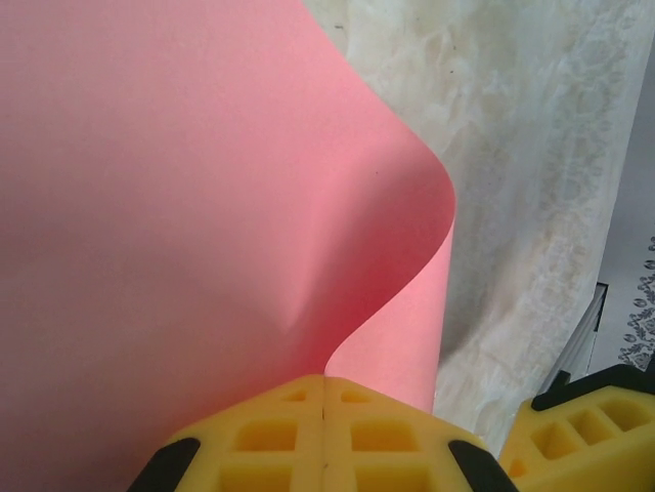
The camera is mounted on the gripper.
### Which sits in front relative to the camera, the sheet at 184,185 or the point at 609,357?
Going with the sheet at 184,185.

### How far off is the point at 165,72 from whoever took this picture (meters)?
Estimated at 0.064 m.

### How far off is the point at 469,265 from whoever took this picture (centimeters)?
Depth: 17.5 cm.

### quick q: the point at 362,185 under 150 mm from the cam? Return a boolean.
true

